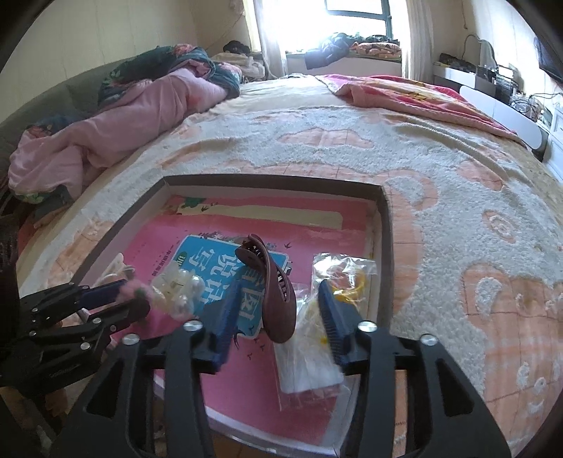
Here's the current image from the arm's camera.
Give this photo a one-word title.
Bedroom
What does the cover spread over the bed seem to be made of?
Soft fabric
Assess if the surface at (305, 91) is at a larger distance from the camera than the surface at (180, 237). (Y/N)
Y.
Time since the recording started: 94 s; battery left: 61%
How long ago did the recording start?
The recording started 94 seconds ago.
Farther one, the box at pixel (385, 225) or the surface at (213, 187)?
surface at (213, 187)
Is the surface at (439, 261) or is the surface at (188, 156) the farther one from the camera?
surface at (188, 156)
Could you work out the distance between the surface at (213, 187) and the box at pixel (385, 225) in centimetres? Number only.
21.4
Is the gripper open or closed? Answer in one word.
Open
